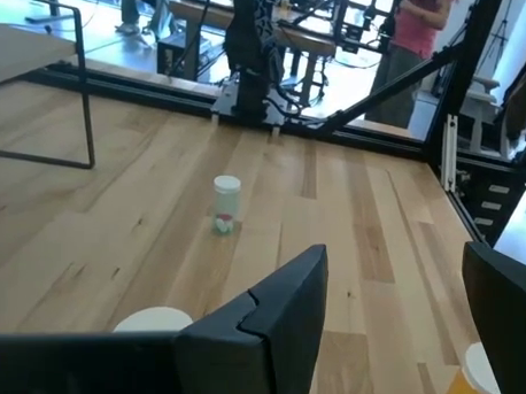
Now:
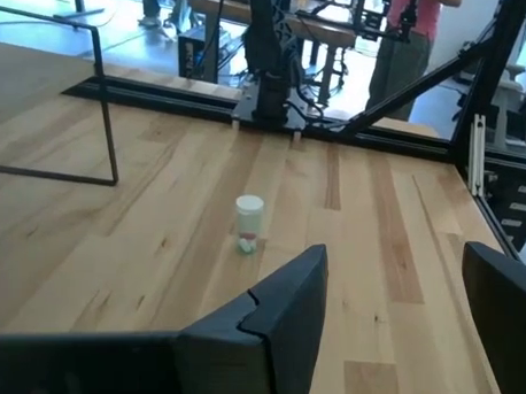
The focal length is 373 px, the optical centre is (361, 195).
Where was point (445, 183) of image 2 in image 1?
[418, 179]
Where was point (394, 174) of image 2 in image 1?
[370, 169]
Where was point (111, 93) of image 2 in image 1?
[91, 85]
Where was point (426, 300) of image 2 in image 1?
[397, 280]
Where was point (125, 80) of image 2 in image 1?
[105, 74]
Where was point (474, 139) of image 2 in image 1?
[447, 138]
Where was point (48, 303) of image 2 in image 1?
[21, 272]
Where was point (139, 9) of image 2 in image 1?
[117, 16]
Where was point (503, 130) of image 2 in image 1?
[478, 140]
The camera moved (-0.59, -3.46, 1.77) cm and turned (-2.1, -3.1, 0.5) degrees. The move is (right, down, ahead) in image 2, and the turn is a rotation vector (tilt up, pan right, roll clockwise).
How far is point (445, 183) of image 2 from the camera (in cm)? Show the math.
In image 1: (418, 179)
Lens distortion: small
Corrected for the turn = (418, 179) rotated by (2.1, 3.1, -0.5) degrees = (439, 164)
Disparity in y = 164 - 183 = -19 px
Pixels from centre = 164 - 195 = -31 px
Depth = (focal length * move down - pixels from centre * move ahead) / disparity = (373 * (-3.46) - (-31) * 1.77) / (-19) = (-1290.58 - (-54.87)) / (-19) = -1235.71 / (-19) = 65.0 cm
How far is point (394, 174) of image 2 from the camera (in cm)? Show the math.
In image 1: (370, 169)
Lens distortion: small
Corrected for the turn = (370, 169) rotated by (2.1, 3.1, -0.5) degrees = (390, 155)
Disparity in y = 155 - 174 = -19 px
Pixels from centre = 155 - 195 = -40 px
Depth = (focal length * move down - pixels from centre * move ahead) / disparity = (373 * (-3.46) - (-40) * 1.77) / (-19) = (-1290.58 - (-70.8)) / (-19) = -1219.78 / (-19) = 64.2 cm
